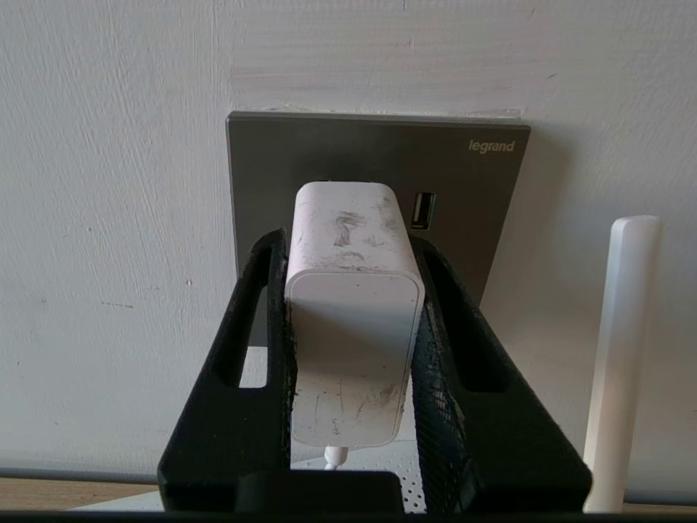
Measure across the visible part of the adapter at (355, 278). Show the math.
Actual size ≈ 7.1 cm
Edges: (355, 182), (355, 449)
Size in the image = 449 - 182 = 267 px
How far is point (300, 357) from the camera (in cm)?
11.0
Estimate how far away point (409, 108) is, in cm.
14.1
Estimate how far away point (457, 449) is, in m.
0.073
